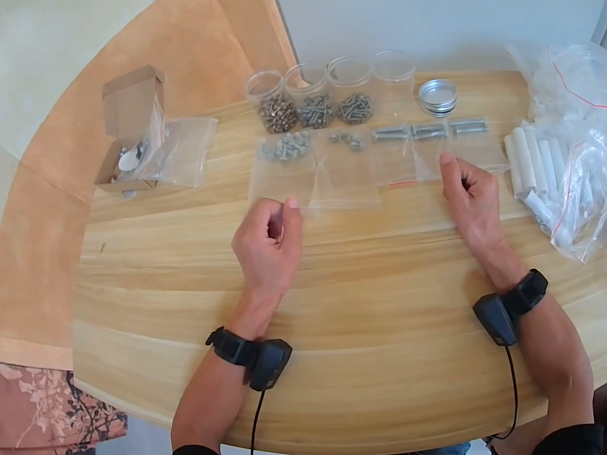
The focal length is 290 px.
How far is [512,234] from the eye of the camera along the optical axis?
1.064 ft

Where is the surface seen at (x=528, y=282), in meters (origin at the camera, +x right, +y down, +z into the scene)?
(0.251, 0.067, 0.245)

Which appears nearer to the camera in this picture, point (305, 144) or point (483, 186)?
point (483, 186)

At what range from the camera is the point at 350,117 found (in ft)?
1.42

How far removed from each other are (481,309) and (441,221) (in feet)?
0.44

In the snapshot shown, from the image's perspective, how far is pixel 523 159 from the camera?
31.9cm

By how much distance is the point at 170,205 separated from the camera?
47.8cm

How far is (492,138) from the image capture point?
1.193 feet

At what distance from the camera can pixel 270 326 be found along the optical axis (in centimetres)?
35.9

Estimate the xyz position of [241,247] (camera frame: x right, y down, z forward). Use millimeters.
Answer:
(-69, 22, 316)

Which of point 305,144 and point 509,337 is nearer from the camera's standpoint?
point 509,337

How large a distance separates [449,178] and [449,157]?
29 millimetres

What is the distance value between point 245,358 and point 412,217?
281mm

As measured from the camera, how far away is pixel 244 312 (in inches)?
13.06

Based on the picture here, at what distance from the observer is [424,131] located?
0.39 m

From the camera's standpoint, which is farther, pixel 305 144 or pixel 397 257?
pixel 305 144

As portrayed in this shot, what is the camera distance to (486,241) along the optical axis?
0.912 feet

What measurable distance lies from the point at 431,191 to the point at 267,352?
29.9 centimetres

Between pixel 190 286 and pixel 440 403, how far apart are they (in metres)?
0.39

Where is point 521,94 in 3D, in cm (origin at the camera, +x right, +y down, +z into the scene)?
(40.5, -24.0, 37.4)

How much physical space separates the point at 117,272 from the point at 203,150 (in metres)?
0.29
